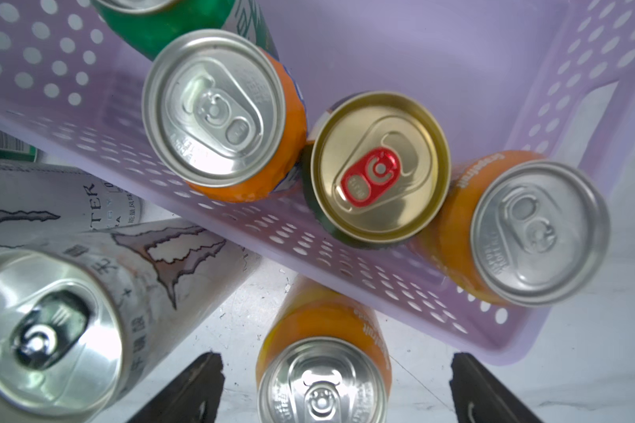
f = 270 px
<question>Aligning with the orange can at (222, 101). Lateral correction? Vertical correction? Round it.</question>
<answer>0.04 m to the left and 0.08 m up, then it's aligned.</answer>
<question>how far sideways is the basket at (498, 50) from the tool tip
Round it.</question>
<answer>0.12 m to the right, more or less.</answer>
<question>The gripper tips — how far from the slim silver-white can at (84, 305)? Round it.</question>
<answer>0.08 m.</answer>
<question>Compute the distance along the gripper's forward axis from the finger tips to the orange can at (222, 101). Round it.</question>
<answer>0.04 m ahead.</answer>
<question>Robot, how far forward along the gripper's axis is the basket from your fingertips? Round it.</question>
<answer>Estimated 0.17 m.</answer>
<question>camera view, up or down, to get the fingers pointed at the basket</question>
<answer>Direction: up.</answer>
